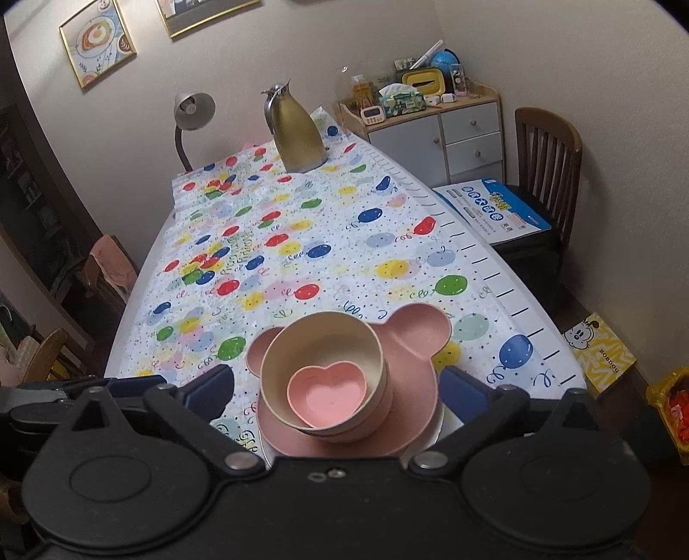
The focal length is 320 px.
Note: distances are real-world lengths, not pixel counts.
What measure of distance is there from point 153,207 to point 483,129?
4.725ft

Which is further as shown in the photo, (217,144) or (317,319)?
(217,144)

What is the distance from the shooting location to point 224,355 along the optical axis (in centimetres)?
46.9

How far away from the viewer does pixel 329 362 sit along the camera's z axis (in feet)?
1.02

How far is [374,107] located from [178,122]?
25.93 inches

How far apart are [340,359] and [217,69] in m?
1.26

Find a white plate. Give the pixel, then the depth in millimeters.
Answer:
(435,426), 268 millimeters

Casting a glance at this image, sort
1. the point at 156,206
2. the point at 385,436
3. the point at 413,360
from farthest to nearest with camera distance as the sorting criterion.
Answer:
1. the point at 156,206
2. the point at 413,360
3. the point at 385,436

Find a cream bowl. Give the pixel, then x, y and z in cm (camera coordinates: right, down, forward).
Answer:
(321, 340), at (-1.7, 4.5, 30.8)

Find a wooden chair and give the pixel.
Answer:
(547, 172)

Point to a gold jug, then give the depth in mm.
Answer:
[297,129], 830 mm

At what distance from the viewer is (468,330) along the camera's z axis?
1.226 ft

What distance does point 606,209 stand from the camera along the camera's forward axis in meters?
0.72

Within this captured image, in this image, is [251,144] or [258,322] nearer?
[258,322]

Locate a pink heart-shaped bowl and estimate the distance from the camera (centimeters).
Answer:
[327,394], 29.2 centimeters

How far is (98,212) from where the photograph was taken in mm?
1168

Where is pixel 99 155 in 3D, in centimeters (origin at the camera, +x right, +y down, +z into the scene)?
(-105.0, -60.5, 102.2)

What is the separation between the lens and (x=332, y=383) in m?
0.29

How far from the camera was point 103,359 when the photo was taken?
1.79m

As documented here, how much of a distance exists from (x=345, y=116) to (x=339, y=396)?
1071 mm

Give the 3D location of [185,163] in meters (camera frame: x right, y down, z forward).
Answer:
(-0.567, -0.479, 1.027)

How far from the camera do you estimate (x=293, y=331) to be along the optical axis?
11.76 inches

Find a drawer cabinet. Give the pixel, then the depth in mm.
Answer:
[448, 138], 1056 mm
